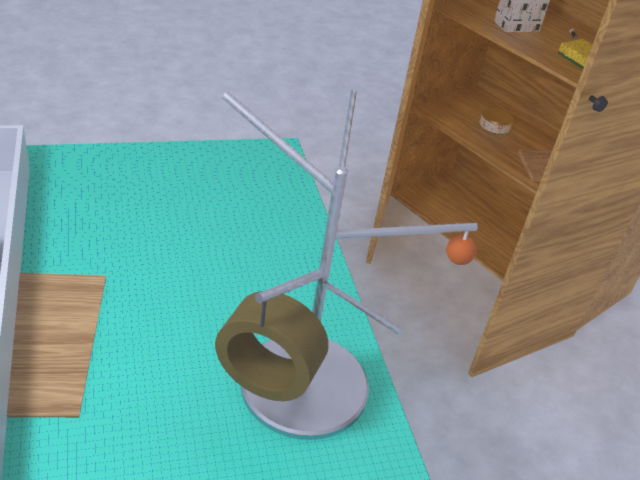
1. How far off is the ball at (x=461, y=250) from whoever took this picture?
2.5 feet
2. How much distance separates the camera from the spot at (x=205, y=111)?
8.3 feet
3. is the spot at (x=12, y=118) more distant from the lens than the spot at (x=36, y=443)
Write 1 for yes and 0 for no.
1
4. What is the depth value of the spot at (x=11, y=269)?
2.9 feet
5. Camera distance of the spot at (x=635, y=326)?
6.5 feet
6. In terms of depth, which comes first from the camera: the spot at (x=93, y=155) or the spot at (x=480, y=49)?
the spot at (x=93, y=155)
7. Roughly how far is the ball at (x=461, y=250) from the spot at (x=480, y=49) in the actual scene?
5.0 feet
8. How long would a straight line from the spot at (x=36, y=443) to the spot at (x=93, y=155) be?
1.7 feet
